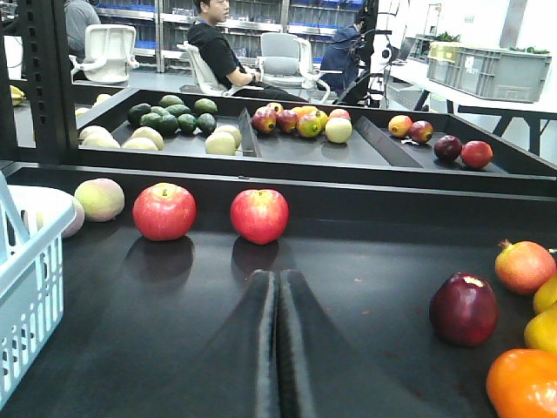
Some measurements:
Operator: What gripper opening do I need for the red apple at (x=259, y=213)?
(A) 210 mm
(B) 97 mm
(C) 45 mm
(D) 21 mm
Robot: B
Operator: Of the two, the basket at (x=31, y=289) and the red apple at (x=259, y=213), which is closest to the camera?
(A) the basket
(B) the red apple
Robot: A
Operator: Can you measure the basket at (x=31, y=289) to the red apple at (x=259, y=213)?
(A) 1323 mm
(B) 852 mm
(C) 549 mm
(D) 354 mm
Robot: D
